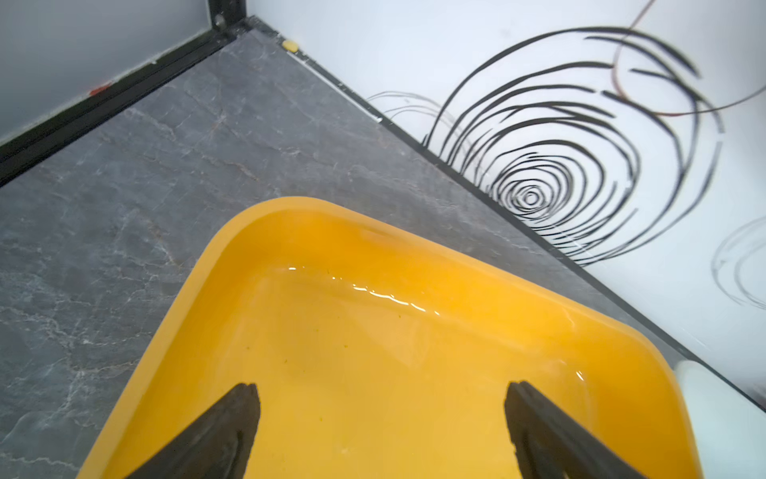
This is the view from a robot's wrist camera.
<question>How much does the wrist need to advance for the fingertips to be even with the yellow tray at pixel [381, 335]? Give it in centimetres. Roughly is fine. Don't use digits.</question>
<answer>Nine centimetres.</answer>
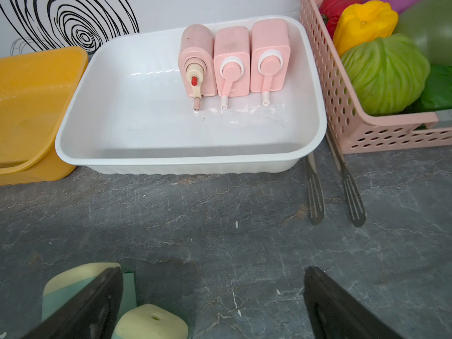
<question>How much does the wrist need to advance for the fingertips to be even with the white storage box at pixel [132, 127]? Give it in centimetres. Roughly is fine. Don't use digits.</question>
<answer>Twenty-seven centimetres.</answer>
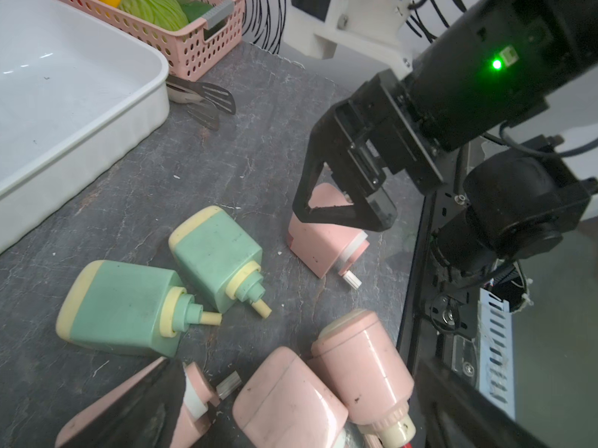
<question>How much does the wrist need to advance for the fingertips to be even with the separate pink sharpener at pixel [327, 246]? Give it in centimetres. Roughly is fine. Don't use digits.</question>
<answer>Fifteen centimetres.</answer>
